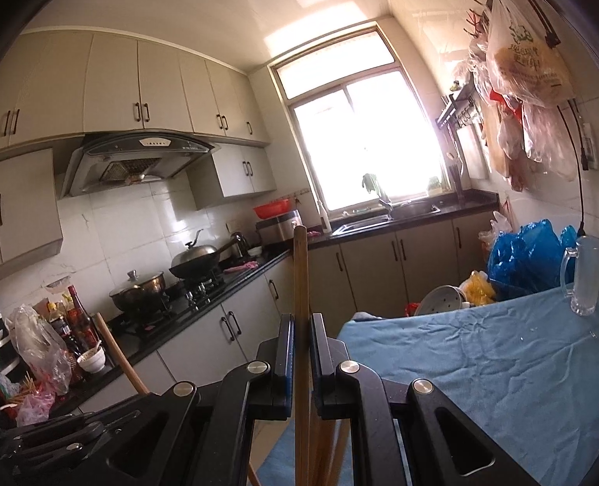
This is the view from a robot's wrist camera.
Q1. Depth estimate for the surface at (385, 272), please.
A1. ~143.3 cm

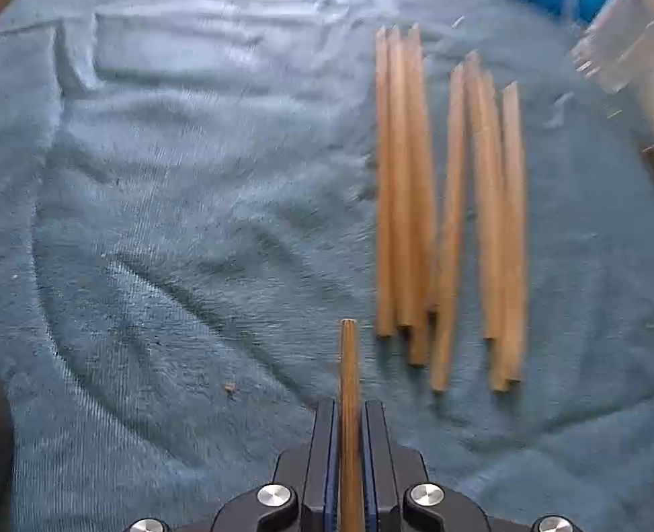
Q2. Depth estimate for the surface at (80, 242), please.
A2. ~15.3 cm

